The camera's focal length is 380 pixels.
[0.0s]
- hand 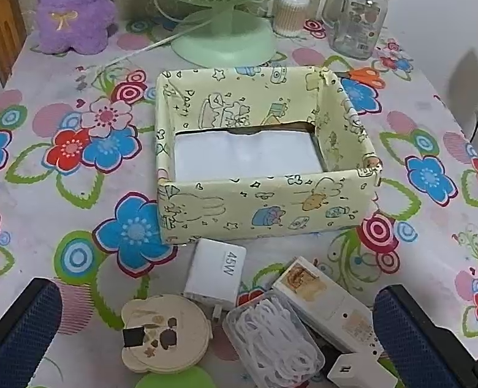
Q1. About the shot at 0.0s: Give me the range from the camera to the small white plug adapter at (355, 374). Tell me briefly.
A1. The depth is 26.6 cm.

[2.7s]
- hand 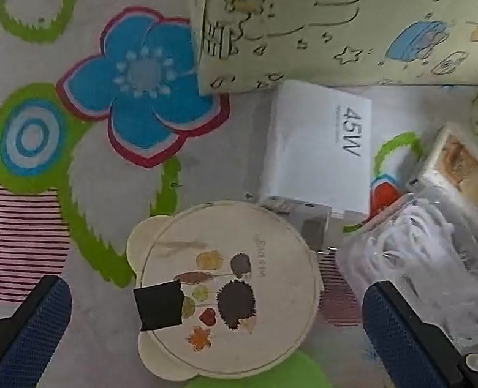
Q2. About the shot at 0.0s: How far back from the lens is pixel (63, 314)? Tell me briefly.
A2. 30.7 cm, roughly.

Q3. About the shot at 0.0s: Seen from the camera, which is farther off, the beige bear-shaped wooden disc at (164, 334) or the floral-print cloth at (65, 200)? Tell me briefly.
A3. The floral-print cloth is further away.

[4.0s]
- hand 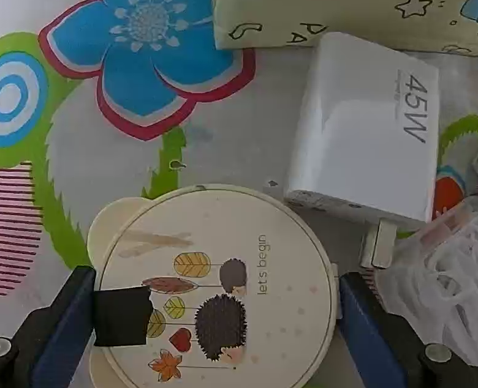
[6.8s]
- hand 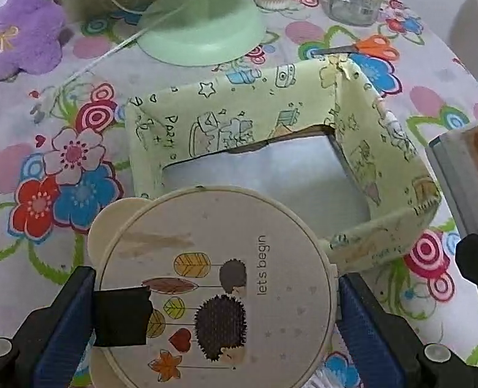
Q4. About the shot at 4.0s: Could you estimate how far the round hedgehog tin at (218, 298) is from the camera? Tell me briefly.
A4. The round hedgehog tin at (218, 298) sits about 10.6 cm away.

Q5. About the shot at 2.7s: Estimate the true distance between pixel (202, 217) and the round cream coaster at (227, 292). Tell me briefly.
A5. roughly 3.3 cm

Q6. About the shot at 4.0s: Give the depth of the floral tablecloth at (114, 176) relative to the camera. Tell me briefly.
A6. 12.3 cm, roughly.

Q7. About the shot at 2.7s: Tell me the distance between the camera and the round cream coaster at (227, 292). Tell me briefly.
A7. Approximately 14.4 cm.

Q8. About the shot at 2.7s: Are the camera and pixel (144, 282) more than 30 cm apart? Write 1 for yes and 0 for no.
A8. 0

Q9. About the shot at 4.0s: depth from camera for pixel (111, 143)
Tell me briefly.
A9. Roughly 12.5 cm from the viewpoint.

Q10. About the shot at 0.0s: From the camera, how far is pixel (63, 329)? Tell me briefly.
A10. 29.8 cm from the camera.

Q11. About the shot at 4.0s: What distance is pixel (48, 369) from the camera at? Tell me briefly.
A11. 7.1 cm from the camera.

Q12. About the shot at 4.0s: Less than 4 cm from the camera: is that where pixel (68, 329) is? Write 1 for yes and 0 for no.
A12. 0

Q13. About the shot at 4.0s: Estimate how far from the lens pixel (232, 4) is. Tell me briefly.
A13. Close to 10.3 cm.

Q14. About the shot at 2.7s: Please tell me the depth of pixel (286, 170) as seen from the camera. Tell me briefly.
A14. It's about 14.9 cm away.

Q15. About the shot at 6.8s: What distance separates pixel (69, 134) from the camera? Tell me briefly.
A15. Close to 37.5 cm.

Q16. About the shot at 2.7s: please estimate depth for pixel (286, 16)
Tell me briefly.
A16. Looks like 12.4 cm.

